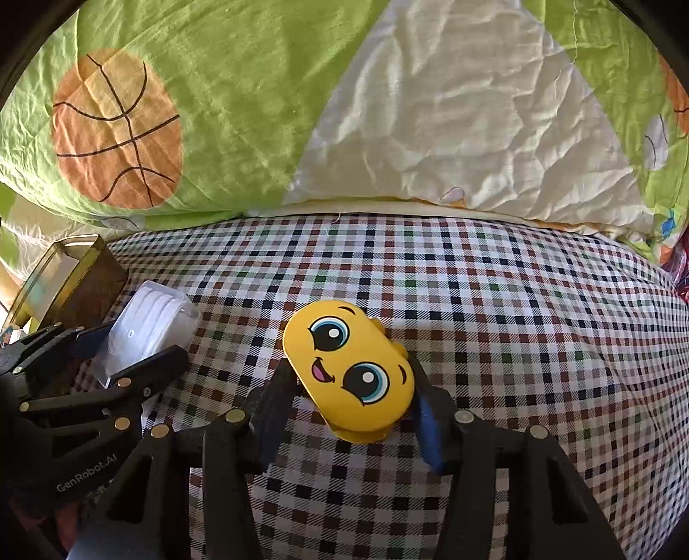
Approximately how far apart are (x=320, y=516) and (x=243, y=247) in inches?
7.31

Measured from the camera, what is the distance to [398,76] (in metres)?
0.11

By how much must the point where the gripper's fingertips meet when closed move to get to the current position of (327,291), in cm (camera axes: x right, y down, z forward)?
(-1.3, -3.9, 2.9)

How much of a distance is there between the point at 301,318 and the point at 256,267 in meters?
0.08

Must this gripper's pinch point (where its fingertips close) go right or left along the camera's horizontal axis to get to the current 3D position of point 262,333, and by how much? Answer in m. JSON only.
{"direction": "left", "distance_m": 0.049}

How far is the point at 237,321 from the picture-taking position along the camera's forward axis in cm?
14.8

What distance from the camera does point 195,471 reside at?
0.09 metres

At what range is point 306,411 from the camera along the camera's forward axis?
0.11m

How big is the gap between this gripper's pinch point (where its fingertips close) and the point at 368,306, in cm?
3.7

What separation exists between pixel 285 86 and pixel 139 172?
0.407 feet

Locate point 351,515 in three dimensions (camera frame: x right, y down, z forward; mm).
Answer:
(1, 90, 81)

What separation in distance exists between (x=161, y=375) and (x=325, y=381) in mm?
87

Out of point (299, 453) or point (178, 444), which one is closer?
point (178, 444)

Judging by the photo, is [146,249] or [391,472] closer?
[391,472]

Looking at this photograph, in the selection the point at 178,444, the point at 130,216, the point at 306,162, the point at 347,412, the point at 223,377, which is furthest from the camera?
the point at 130,216

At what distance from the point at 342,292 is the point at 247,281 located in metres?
0.07

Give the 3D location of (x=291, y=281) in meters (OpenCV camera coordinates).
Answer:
(-0.035, -0.009, 0.165)

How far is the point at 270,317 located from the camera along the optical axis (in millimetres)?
148

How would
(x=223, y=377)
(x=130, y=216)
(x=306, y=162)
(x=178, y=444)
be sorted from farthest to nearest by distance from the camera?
(x=130, y=216), (x=306, y=162), (x=223, y=377), (x=178, y=444)

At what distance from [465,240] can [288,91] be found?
153mm

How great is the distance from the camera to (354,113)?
12.5 cm

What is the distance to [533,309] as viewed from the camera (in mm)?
134

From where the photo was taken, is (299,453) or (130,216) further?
(130,216)

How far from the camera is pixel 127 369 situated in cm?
9.0

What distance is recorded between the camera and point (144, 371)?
97 mm

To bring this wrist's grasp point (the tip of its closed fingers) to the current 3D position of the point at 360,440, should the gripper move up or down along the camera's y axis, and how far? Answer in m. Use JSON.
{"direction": "down", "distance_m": 0.019}

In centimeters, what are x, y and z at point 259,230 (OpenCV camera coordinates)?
(-7.3, -5.4, 20.4)
